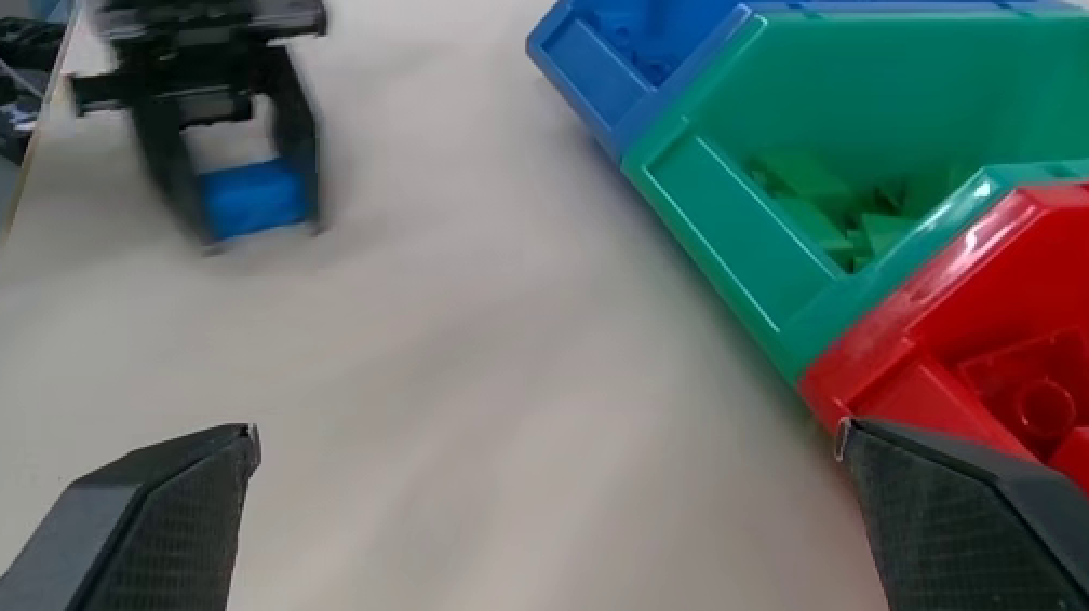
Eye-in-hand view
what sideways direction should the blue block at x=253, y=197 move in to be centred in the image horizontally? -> right
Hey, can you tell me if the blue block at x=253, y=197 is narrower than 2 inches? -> yes
